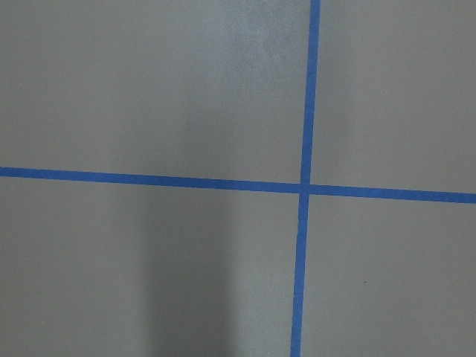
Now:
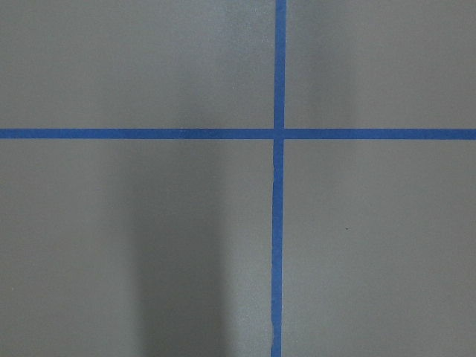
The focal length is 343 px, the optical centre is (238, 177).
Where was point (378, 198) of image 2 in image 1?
[396, 254]
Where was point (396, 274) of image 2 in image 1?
[409, 328]
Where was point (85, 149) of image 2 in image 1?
[121, 193]
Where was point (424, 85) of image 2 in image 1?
[441, 152]
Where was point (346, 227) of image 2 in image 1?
[365, 281]
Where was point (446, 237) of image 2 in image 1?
[458, 295]
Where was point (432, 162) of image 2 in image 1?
[447, 223]
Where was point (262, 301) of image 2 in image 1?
[282, 347]
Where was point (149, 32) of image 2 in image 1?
[188, 88]
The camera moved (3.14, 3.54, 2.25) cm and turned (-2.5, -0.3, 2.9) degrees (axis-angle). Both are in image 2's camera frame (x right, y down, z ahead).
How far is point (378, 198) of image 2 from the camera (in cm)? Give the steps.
Same point in image 1: (396, 254)
Lens distortion: small
Corrected for the turn = (396, 254) rotated by (2.5, 0.3, -2.9) degrees = (400, 231)
Disparity in y = 231 − 198 = 33 px
Pixels from centre = 231 − 177 = 54 px
Depth = (focal length × move down − pixels from centre × move ahead) ÷ disparity = (343 × 3.54 − 54 × 2.25) ÷ 33 = (1214.22 − 121.5) ÷ 33 = 1092.72 ÷ 33 = 33.1 cm
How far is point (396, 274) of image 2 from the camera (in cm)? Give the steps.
Same point in image 1: (409, 328)
Lens distortion: small
Corrected for the turn = (409, 328) rotated by (2.5, 0.3, -2.9) degrees = (415, 302)
Disparity in y = 302 − 274 = 28 px
Pixels from centre = 302 − 177 = 125 px
Depth = (focal length × move down − pixels from centre × move ahead) ÷ disparity = (343 × 3.54 − 125 × 2.25) ÷ 28 = (1214.22 − 281.25) ÷ 28 = 932.97 ÷ 28 = 33.3 cm
